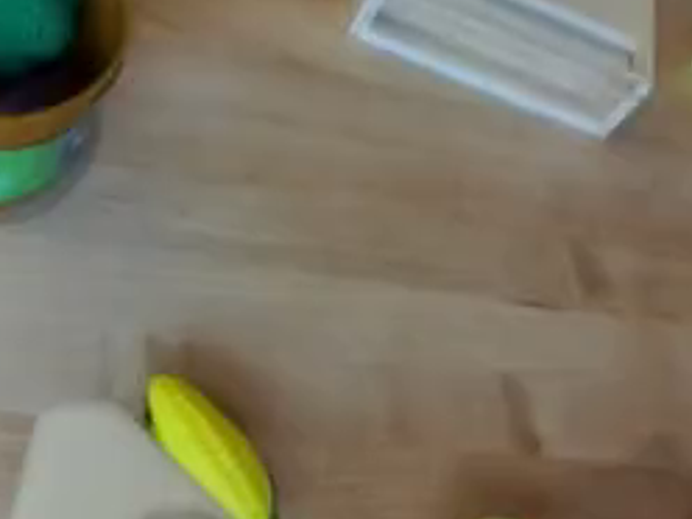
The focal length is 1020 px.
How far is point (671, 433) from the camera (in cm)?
57.8
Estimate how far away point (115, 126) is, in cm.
54.2
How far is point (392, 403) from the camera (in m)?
0.525
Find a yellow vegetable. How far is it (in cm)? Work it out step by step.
Pixel: (205, 442)
Endpoints: (149, 388), (272, 510)
Size in the image = sqrt((272 - 149)^2 + (510 - 388)^2) = 173 px
Real size ≈ 7.8 cm
Distance = focal length * real size / size in the image = 1020 * 7.8 / 173 = 46.0 cm
